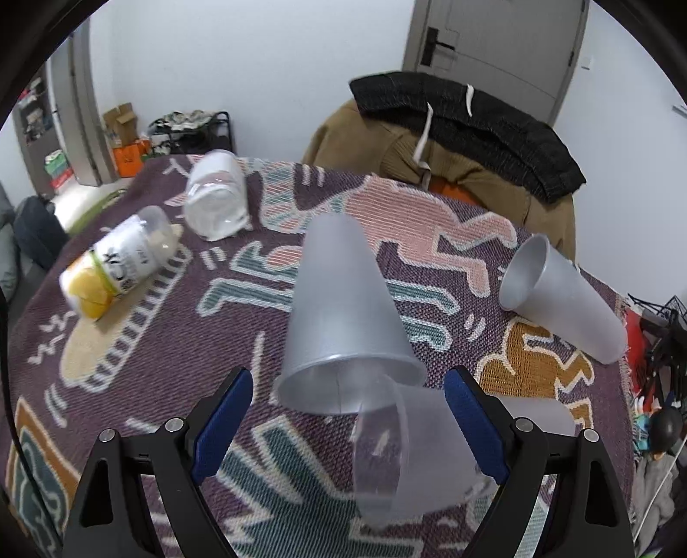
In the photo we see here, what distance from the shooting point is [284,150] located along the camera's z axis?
161.2 cm

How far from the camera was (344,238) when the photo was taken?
0.664 ft

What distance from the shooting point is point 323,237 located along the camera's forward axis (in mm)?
207

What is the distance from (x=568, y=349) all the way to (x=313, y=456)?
0.958 feet

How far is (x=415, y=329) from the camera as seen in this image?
0.223 meters

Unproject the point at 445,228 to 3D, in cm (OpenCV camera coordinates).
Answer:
(12.0, -6.1, 29.8)

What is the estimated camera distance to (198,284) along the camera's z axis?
0.231m

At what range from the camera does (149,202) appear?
0.980 ft

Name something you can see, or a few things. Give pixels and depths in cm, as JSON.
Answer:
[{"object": "frosted cup", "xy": [344, 320], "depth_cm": 13.5}, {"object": "patterned table cloth", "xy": [266, 276], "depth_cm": 24.4}]

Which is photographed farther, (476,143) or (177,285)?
(476,143)

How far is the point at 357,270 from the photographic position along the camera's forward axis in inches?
6.73

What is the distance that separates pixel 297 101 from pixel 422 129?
1.260 m

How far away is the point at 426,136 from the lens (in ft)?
1.397

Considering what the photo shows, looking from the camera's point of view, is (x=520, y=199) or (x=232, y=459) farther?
(x=520, y=199)

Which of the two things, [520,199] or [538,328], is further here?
[520,199]

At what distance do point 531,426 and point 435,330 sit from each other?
0.166 metres

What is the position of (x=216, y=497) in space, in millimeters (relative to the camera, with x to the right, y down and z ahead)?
(-88, 146, 120)

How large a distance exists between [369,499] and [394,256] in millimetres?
226
